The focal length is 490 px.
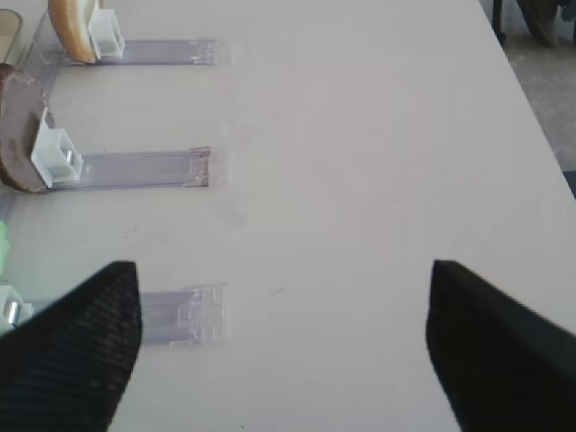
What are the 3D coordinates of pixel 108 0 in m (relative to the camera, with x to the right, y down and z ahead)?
(-0.194, -0.232, 0.527)

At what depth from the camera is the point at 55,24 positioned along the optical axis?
1.359 feet

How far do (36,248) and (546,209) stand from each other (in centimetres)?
38.3

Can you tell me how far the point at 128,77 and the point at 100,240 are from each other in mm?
177

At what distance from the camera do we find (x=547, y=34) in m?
1.78

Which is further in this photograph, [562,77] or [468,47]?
[562,77]

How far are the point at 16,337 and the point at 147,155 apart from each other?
33.9 cm

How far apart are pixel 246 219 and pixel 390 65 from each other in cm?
22.8

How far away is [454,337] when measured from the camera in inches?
4.24

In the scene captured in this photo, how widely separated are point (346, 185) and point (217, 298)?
13.7 cm

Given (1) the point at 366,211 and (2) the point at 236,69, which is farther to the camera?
(2) the point at 236,69

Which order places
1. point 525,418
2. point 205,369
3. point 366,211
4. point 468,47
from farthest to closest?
point 468,47 > point 366,211 > point 205,369 > point 525,418

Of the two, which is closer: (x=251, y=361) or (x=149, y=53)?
(x=251, y=361)

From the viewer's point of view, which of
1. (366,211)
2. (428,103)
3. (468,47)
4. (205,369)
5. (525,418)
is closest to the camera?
(525,418)

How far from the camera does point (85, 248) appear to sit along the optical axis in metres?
0.36

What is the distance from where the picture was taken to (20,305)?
1.032 ft

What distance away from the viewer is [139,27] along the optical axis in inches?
19.79

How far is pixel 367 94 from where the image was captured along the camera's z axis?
45.9 cm

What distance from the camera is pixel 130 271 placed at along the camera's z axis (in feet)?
0.38

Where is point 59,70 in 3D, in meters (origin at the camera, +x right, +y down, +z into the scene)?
(-0.215, -0.137, 0.462)

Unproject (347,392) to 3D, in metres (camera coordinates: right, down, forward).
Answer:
(0.036, 0.107, 0.308)

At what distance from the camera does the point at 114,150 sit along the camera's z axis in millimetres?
409

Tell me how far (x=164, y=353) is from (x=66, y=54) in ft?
1.05
